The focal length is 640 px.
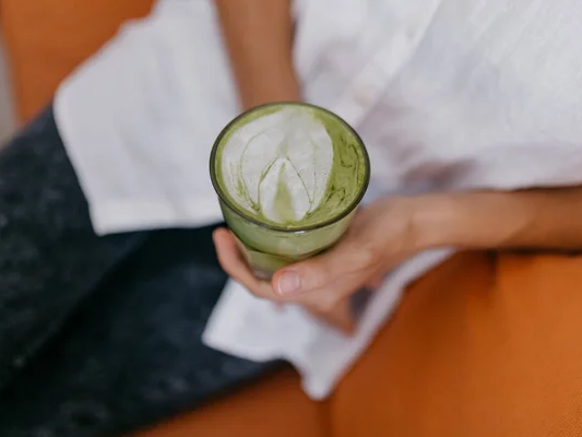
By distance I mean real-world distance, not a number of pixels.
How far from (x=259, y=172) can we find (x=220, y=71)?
1.14ft

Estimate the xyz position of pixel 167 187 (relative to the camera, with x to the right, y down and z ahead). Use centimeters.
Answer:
(-15, -4, 80)

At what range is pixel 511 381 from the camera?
587 millimetres

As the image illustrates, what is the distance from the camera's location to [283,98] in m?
0.71

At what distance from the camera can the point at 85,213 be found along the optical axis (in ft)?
2.56

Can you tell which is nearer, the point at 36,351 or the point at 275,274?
the point at 275,274

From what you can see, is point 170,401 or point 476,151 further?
point 170,401

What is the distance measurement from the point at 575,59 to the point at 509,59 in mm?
55

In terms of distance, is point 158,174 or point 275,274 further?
point 158,174

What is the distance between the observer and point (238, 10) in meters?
0.75

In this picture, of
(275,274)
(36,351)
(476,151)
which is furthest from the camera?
(36,351)

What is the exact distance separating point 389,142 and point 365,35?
0.13 m

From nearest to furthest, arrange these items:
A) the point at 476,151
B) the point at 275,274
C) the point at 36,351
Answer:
the point at 275,274 → the point at 476,151 → the point at 36,351

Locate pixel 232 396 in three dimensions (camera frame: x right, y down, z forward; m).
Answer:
(-0.08, 0.23, 0.84)

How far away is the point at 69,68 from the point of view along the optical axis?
39.4 inches

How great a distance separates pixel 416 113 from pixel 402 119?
20mm

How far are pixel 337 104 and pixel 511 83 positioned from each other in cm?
18

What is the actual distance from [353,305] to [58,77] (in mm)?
576

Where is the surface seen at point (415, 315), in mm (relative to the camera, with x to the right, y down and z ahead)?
(144, 112, 746)

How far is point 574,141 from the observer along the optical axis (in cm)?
59

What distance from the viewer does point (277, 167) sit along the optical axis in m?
0.50

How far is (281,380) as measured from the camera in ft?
2.82

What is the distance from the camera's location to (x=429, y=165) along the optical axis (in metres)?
0.71
